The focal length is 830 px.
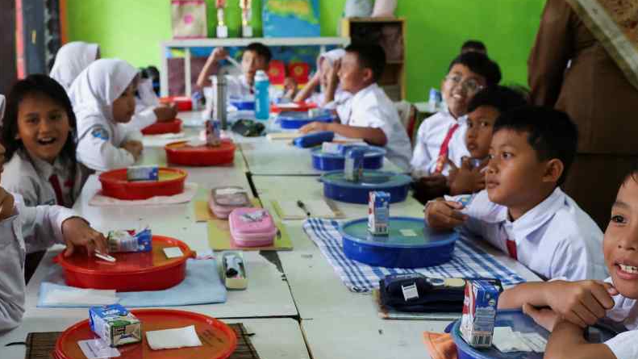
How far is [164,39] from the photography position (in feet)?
23.2

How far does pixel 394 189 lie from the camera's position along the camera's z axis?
9.12ft

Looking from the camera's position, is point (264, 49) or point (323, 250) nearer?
point (323, 250)

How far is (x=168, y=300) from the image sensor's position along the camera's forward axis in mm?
1751

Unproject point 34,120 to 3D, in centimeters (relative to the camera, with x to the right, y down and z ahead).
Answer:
(-97, -20, 280)

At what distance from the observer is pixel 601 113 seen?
10.3ft

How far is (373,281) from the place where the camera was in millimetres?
1906

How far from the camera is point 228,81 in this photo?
20.2 feet

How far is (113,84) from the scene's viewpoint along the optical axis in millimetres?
3770

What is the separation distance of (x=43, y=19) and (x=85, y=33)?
0.91 meters

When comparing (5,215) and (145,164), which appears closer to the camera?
(5,215)

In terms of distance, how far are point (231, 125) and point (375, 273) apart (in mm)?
2886

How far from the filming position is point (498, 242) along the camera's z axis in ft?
7.47

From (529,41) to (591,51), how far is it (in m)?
4.57

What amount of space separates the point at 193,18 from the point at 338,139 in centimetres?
332

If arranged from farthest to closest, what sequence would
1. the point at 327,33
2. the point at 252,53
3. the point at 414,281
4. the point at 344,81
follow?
the point at 327,33
the point at 252,53
the point at 344,81
the point at 414,281

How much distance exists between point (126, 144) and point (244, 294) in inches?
83.8

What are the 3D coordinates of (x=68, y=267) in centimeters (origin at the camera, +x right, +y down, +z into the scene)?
(-56, 20, 185)

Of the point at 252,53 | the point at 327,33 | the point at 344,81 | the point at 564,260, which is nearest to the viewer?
the point at 564,260

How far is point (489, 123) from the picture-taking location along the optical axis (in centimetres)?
308

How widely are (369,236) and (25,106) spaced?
4.55 feet

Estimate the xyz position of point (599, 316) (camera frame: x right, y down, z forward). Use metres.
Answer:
(0.46, 0.23, 1.40)

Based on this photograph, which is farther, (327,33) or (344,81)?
(327,33)
